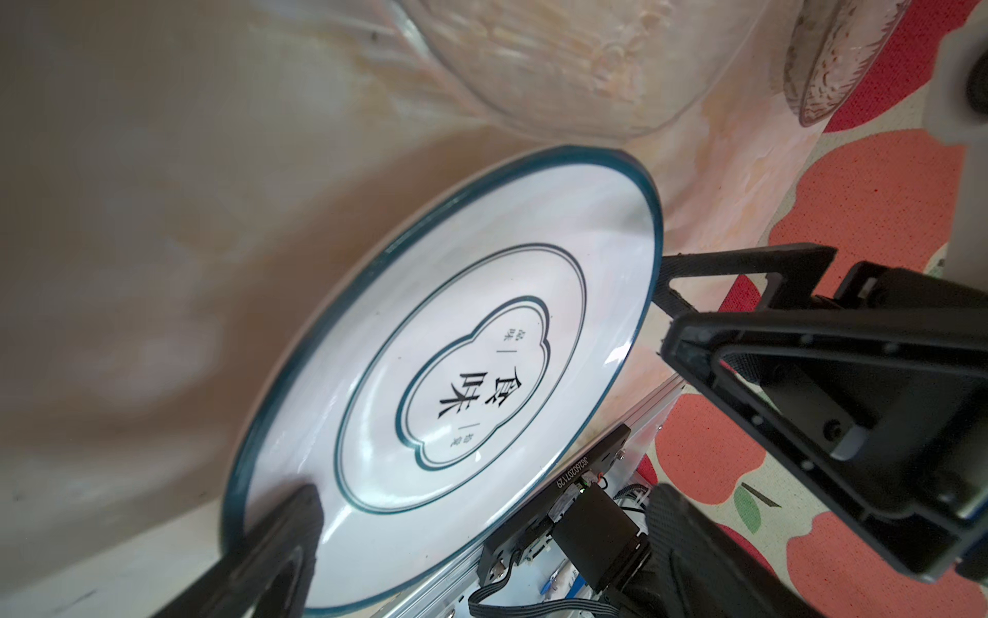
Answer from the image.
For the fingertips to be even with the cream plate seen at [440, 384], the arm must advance 3.2 cm.
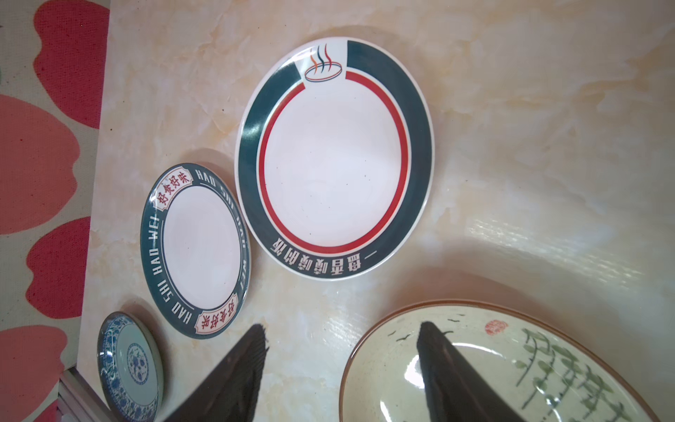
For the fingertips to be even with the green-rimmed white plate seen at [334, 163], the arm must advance 13.8 cm.
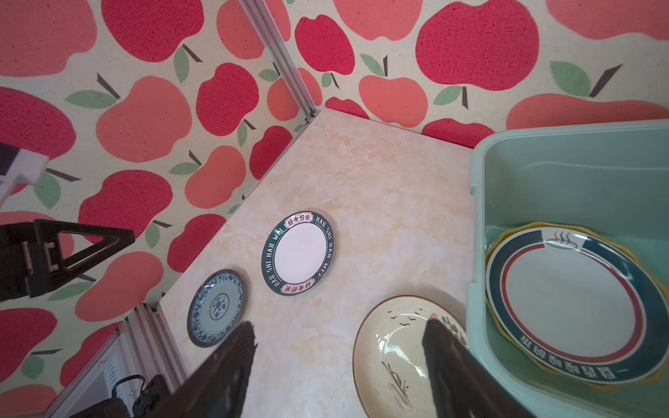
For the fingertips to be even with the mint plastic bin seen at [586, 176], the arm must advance 19.9 cm.
